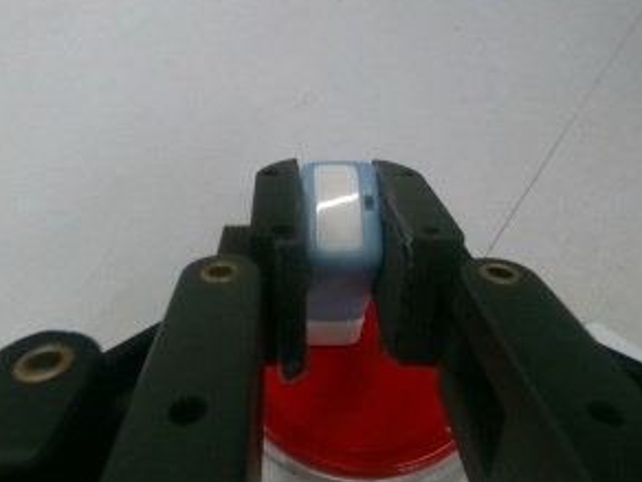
What is the depth value of the surface at x=421, y=335?
A: 88 millimeters
B: 50 millimeters
Answer: A
Looking at this photo, what's the depth of the surface at x=174, y=124?
A: 79 millimeters
B: 118 millimeters
C: 177 millimeters
Answer: C
What's the depth to the surface at x=528, y=276?
A: 39 millimeters
B: 20 millimeters
C: 10 millimeters
D: 78 millimeters
Answer: D
